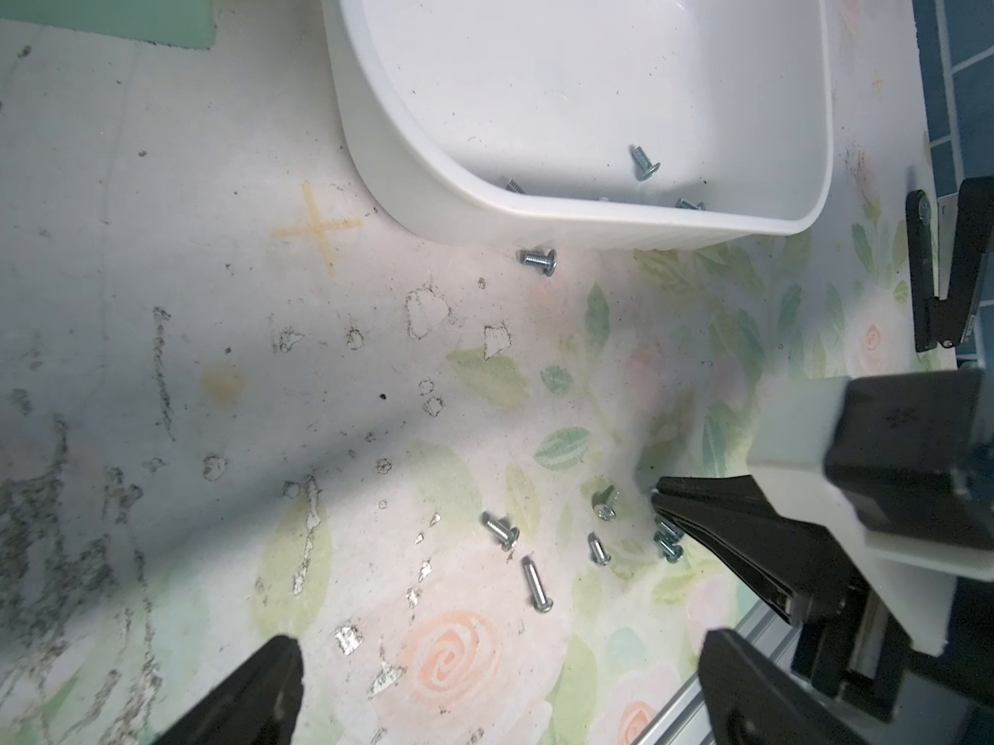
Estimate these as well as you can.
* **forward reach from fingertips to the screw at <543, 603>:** 81 mm.
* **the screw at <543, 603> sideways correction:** 19 mm right.
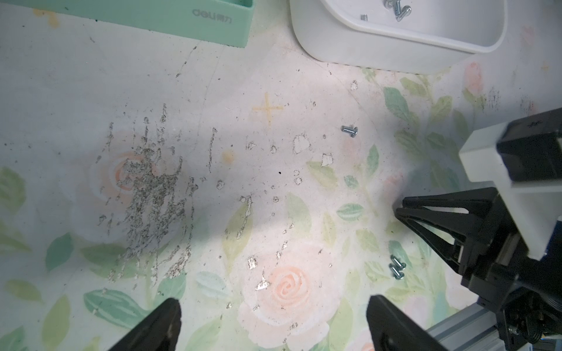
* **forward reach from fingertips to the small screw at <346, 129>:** 167 mm.
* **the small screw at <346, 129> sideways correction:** 81 mm right.
